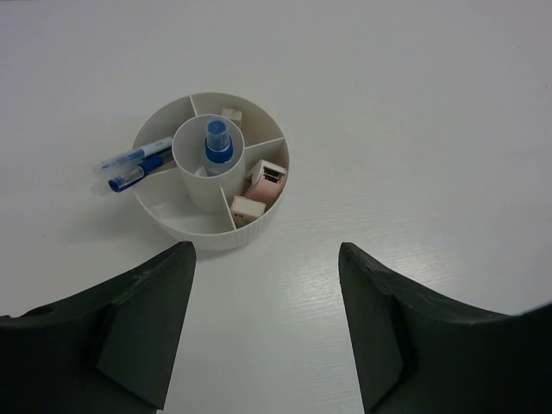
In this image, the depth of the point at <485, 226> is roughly 0.413 meters.
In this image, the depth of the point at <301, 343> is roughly 0.348 meters.
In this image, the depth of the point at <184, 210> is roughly 0.366 meters.
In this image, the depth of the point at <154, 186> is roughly 0.319 meters.
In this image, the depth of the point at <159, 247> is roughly 0.367 meters.
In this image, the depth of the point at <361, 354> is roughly 0.111 meters.
